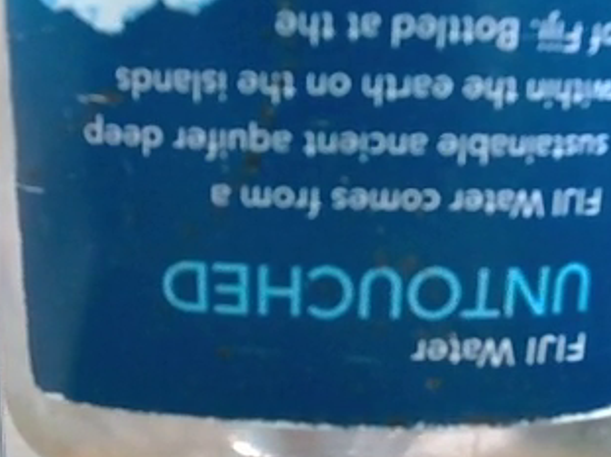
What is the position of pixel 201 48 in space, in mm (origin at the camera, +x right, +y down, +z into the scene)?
(-7, -11, 49)

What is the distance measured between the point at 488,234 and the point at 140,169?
0.077ft

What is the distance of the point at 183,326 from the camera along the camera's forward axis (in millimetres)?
53

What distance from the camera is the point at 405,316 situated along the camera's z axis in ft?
0.17

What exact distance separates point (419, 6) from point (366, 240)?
0.050 feet

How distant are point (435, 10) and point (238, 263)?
21mm

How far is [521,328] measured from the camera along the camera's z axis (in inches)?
2.10

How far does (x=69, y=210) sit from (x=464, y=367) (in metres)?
0.03

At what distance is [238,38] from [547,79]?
0.02 meters

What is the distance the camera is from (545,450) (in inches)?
2.21

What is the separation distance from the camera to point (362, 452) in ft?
0.18

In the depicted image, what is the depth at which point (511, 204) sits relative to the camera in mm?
51

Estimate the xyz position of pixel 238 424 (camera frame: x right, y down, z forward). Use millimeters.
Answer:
(-5, 14, 54)

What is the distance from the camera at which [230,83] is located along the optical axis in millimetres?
49

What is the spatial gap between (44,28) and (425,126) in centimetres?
2.6

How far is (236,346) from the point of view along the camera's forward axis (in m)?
0.05

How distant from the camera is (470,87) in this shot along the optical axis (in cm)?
5.0

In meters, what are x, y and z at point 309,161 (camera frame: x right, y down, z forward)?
(0.000, -0.004, 0.050)
